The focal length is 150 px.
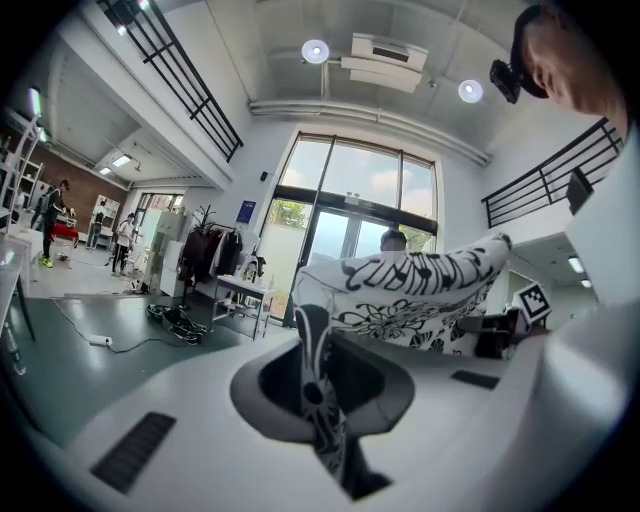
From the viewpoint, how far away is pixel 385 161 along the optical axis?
298.5 cm

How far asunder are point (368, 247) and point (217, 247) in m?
2.619

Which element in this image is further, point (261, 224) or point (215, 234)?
point (261, 224)

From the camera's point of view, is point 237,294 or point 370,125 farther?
point 370,125

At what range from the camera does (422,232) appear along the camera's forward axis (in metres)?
2.693

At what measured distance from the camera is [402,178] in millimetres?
2863

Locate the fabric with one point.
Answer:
(316, 399)

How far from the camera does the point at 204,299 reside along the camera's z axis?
247.8cm

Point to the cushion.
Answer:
[419,290]

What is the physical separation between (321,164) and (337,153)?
0.500 metres

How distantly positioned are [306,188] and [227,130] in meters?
2.178

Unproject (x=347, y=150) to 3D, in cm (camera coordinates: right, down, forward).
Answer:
(70.1, -247.9, 309.0)

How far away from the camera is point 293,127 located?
292.7cm

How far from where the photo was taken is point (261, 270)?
8.167 feet

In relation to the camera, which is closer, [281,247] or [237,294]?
[237,294]

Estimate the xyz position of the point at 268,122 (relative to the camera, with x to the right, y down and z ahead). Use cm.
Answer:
(-124.9, -339.8, 299.4)

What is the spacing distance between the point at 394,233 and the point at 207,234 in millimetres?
2703

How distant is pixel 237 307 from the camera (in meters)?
1.739

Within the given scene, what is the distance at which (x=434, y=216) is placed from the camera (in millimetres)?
2690
